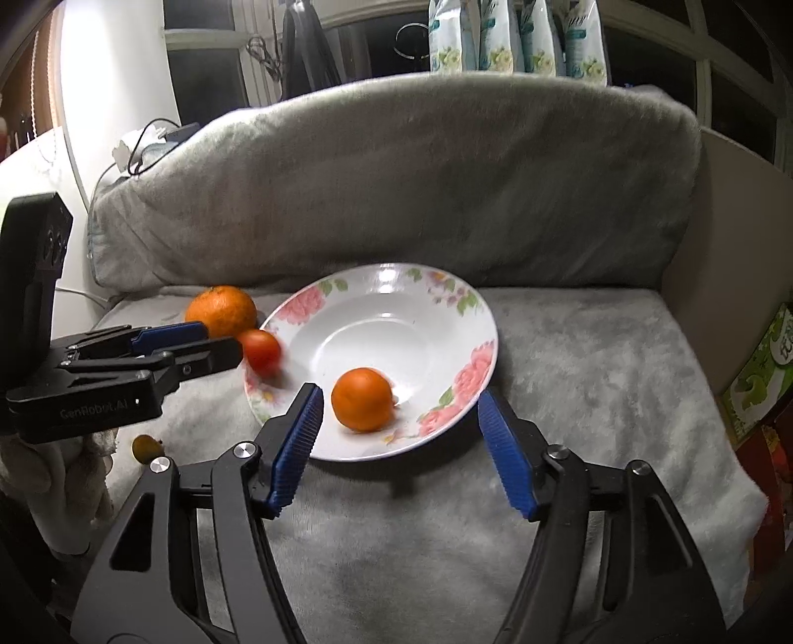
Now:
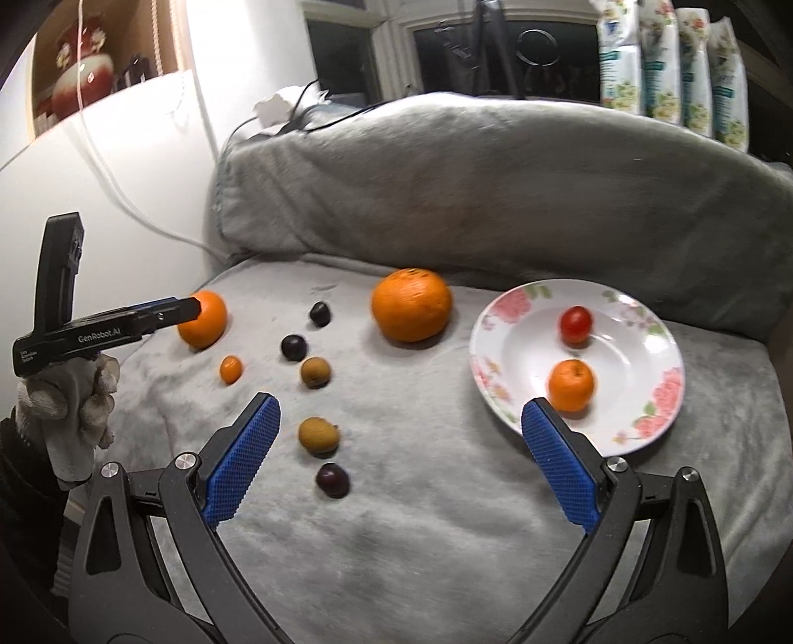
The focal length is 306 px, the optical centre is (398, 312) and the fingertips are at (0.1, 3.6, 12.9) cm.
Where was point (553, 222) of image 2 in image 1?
[334, 211]
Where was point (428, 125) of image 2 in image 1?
[214, 147]
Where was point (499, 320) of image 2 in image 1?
[286, 323]
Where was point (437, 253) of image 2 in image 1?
[247, 267]
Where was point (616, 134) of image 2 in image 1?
[384, 100]
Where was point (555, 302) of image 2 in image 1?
[351, 293]
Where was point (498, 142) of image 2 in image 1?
[266, 147]
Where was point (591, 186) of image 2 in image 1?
[364, 163]
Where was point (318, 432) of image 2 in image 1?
[141, 447]
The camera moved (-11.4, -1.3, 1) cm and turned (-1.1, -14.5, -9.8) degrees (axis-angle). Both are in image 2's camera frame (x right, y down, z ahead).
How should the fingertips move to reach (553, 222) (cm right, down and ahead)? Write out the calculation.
Match in image 1: (334, 211)
Lens distortion: too large to triangulate
Estimated depth ~ 24.0 cm
Right of the camera ~ 13.9 cm
Down from the camera ~ -8.1 cm
Offset = (right, down, depth) - fingertips = (13.9, -8.1, 24.0) - (0.1, 3.6, 12.9) = (13.8, -11.7, 11.1) cm
Is that point where the fingertips would close? no
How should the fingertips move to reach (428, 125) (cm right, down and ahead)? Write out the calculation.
Match in image 1: (214, 147)
Lens distortion: too large to triangulate
Estimated depth ~ 24.1 cm
Right of the camera ~ 2.8 cm
Down from the camera ~ -17.1 cm
Offset = (right, down, depth) - fingertips = (2.8, -17.1, 24.1) - (0.1, 3.6, 12.9) = (2.7, -20.7, 11.2) cm
Is that point where the fingertips would close? no
